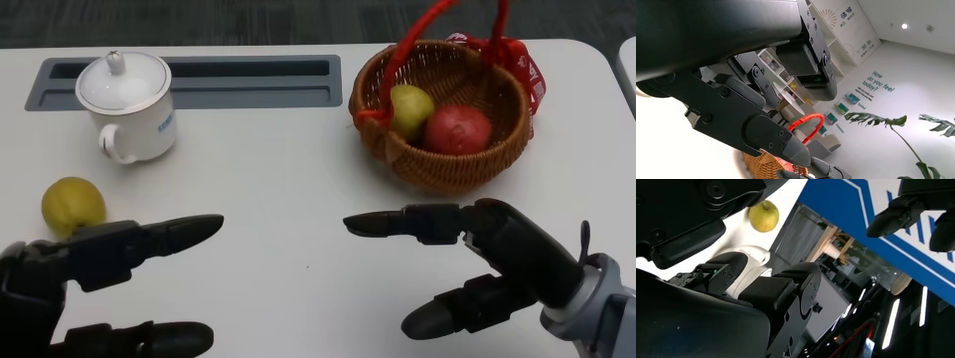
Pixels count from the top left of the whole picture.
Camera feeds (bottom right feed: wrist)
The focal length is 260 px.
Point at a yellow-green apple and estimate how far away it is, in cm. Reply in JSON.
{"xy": [764, 216], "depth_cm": 48.0}
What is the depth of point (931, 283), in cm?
104.0
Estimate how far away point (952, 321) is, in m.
3.05
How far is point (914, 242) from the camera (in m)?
1.06
